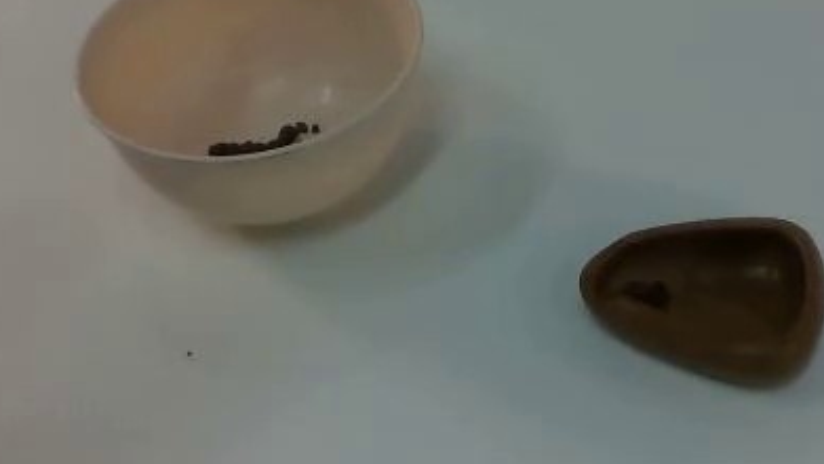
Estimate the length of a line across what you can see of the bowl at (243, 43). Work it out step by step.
Real span: about 13.7 cm
Edge pixels: (79, 85), (407, 85)
Apparent span = 407 - 79 = 328 px
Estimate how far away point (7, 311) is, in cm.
54.3
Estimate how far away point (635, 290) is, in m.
0.52
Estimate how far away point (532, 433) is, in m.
0.48
